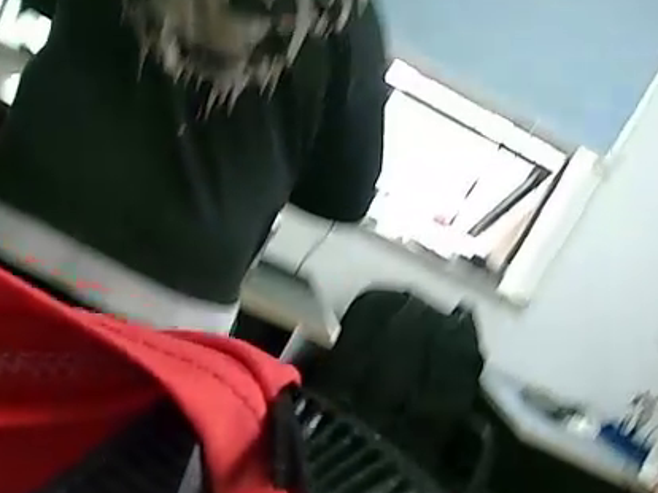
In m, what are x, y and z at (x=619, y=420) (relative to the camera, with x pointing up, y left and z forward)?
(-0.588, -0.976, 2.442)

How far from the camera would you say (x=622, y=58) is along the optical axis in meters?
2.24

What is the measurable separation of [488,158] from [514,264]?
0.36 meters

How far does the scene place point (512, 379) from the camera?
2.33 metres

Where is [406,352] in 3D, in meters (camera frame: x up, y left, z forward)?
(-0.285, -0.208, 1.926)

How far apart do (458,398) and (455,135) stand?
818 mm

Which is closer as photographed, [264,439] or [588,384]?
[264,439]

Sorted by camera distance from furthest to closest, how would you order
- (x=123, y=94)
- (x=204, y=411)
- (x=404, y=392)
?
(x=404, y=392) → (x=123, y=94) → (x=204, y=411)

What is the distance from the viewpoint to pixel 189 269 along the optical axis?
78.2 cm

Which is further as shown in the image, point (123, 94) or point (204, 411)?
point (123, 94)

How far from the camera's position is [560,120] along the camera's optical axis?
225.5 centimetres

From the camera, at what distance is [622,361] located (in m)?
2.45

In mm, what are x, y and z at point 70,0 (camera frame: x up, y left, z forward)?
(246, 259, 726)

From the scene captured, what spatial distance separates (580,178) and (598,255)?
258 millimetres

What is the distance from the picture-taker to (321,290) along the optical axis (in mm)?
2272

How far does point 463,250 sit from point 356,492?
7.498ft

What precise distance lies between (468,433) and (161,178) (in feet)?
4.66

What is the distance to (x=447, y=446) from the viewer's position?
1930 millimetres

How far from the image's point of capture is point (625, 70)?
2.25m

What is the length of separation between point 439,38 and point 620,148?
677 millimetres

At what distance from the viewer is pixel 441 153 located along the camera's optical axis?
2264 millimetres

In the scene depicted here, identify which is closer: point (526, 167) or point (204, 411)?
point (204, 411)

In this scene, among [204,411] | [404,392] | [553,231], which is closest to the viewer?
[204,411]
